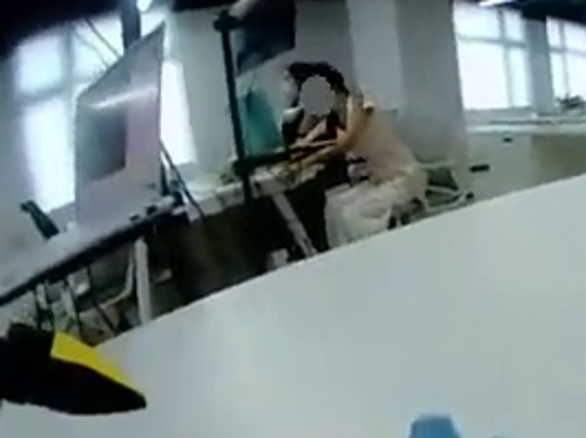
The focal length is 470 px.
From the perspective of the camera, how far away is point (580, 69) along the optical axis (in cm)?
508.6

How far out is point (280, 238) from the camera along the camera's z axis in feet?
7.119

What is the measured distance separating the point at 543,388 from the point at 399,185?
77.05 inches

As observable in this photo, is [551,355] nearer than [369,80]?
Yes

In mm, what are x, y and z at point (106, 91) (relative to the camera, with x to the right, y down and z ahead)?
(-317, -220, 706)

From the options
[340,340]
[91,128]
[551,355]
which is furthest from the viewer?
[91,128]

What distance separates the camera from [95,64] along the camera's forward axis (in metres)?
4.018

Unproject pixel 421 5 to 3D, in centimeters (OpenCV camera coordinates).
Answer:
(102.5, -207.0, 395.5)

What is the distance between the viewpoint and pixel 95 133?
731 mm

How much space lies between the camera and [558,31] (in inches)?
201.87

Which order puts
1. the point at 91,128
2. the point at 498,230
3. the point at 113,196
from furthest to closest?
the point at 91,128
the point at 113,196
the point at 498,230

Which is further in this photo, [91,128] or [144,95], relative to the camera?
[91,128]

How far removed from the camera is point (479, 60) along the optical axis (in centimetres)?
505.6

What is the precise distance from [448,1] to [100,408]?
4739 millimetres

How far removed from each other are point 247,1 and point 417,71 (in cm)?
267.3

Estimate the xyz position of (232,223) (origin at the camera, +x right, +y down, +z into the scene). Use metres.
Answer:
(-0.272, 0.012, 2.069)

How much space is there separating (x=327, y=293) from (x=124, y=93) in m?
0.447

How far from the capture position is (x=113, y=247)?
576mm

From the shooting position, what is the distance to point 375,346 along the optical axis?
32.7 centimetres

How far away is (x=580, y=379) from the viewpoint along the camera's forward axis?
21.7 cm

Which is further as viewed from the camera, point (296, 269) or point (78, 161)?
point (78, 161)

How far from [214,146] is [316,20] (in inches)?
67.92

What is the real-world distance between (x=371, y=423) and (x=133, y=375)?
0.245 meters
